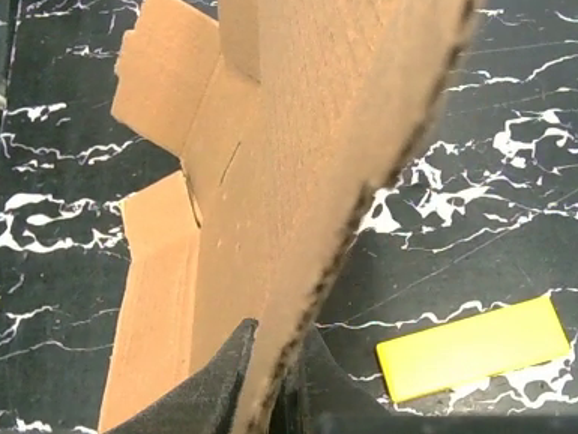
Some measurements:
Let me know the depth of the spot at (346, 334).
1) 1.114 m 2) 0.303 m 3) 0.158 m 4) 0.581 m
2
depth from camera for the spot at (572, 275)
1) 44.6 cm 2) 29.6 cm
2
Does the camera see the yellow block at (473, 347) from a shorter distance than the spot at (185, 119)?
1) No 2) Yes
2
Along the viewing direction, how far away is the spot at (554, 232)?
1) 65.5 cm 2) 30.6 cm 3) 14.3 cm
2
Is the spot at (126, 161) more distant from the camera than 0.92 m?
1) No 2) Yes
1
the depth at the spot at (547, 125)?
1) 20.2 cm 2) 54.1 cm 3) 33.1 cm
3
